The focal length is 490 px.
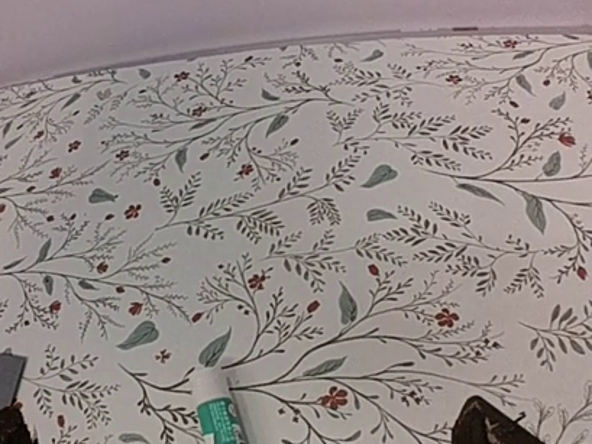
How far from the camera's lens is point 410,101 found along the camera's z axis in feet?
1.461

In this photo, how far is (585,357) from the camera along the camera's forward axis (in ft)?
0.922

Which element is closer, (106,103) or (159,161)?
(159,161)

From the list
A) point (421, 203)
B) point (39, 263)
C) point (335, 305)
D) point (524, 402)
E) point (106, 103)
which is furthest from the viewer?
point (106, 103)

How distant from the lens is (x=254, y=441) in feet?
0.952

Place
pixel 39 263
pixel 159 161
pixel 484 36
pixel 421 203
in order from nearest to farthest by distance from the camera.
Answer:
pixel 421 203
pixel 39 263
pixel 159 161
pixel 484 36

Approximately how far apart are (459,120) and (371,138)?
8.3 centimetres

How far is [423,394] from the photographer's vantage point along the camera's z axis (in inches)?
11.47

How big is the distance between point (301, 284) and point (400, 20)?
33.7 cm

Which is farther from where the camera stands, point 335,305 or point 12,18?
point 12,18

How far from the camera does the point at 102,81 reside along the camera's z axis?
1.860 ft

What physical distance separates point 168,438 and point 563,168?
0.363 m

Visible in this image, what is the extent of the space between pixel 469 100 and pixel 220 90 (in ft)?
0.836

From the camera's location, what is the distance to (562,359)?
0.933 feet

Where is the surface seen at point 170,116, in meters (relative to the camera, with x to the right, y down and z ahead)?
(-0.131, -0.110, 0.496)

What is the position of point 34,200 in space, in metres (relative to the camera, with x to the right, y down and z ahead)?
(-0.268, -0.019, 0.458)

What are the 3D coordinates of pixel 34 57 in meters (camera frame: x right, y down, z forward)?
(-0.365, -0.230, 0.596)

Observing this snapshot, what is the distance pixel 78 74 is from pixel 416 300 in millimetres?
516

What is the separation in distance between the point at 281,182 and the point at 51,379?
0.246m

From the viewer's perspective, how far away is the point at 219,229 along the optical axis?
39.6 centimetres

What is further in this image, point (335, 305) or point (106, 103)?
point (106, 103)

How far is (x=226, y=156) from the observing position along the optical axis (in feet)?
1.454

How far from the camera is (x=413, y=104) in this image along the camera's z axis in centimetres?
44.3
